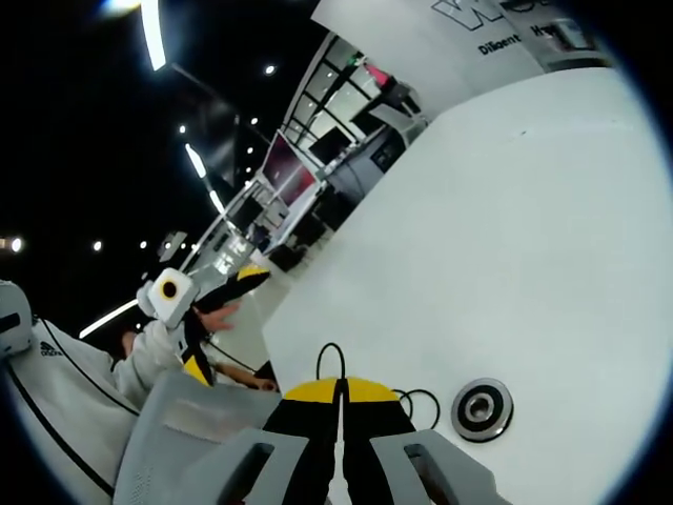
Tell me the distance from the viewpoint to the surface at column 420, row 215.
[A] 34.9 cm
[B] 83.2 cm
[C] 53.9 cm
[A]
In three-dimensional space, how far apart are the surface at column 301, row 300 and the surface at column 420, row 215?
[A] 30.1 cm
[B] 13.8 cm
[A]
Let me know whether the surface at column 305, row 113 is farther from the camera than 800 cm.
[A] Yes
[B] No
[B]
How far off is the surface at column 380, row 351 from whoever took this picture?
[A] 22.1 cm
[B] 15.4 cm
[A]
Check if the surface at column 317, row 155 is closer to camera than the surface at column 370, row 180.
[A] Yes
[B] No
[B]
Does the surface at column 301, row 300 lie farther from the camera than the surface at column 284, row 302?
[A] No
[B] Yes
[A]
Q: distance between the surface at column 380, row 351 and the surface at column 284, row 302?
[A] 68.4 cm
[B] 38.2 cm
[B]
